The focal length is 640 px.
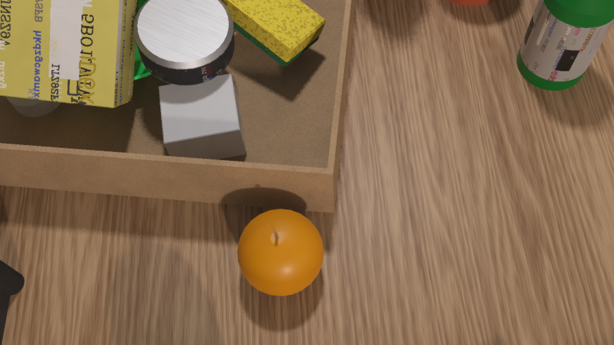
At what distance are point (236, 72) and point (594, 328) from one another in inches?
15.20

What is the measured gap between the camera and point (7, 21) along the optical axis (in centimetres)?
51.0

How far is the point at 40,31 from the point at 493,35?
415 millimetres

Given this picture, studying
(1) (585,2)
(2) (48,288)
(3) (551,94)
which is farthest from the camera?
(3) (551,94)

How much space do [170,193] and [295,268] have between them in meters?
0.145

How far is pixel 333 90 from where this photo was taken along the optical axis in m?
0.608

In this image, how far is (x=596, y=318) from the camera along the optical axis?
502 mm

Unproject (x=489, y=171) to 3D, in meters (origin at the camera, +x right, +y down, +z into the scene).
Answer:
(0.161, -0.001, 0.565)

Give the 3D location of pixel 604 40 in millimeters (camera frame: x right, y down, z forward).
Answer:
(290, -129, 622)

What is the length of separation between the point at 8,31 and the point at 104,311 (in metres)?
0.239

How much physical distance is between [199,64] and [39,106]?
17.6 cm

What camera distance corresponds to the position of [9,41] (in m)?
0.513

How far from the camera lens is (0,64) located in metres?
0.517

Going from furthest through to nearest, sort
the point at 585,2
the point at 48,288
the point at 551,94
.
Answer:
the point at 551,94 → the point at 48,288 → the point at 585,2

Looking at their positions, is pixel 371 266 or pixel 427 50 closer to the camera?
pixel 371 266

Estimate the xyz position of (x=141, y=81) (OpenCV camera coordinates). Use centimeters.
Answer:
(-16.2, -8.9, 62.4)

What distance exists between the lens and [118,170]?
526 millimetres

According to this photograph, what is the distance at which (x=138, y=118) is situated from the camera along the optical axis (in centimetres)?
60.5

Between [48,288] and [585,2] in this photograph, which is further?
[48,288]

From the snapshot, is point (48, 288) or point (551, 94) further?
point (551, 94)

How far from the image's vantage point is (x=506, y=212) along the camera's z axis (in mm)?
546

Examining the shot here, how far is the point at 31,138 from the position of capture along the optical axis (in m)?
0.601

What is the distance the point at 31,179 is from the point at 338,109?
0.279 meters
